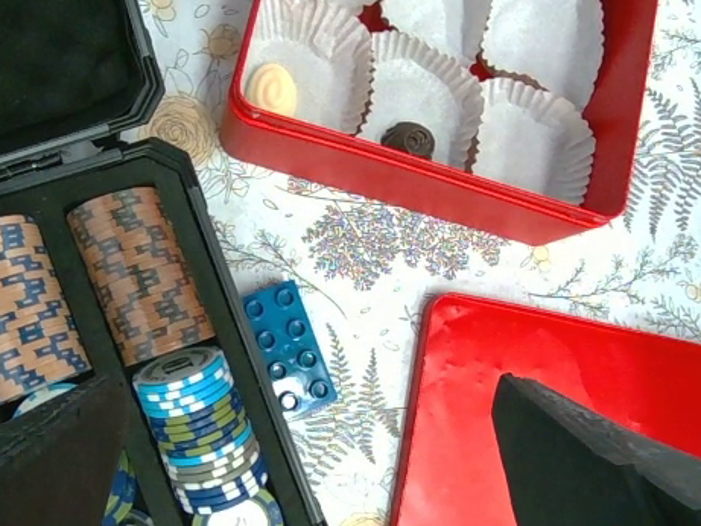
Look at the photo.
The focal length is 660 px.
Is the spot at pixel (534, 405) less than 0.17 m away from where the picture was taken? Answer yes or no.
Yes.
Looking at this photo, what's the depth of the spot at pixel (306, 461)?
33 cm.
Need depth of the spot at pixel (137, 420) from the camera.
26 cm.
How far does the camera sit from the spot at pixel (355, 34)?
35 cm.
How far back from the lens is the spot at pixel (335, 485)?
33 cm.
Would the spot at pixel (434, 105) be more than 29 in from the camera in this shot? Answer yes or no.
No.
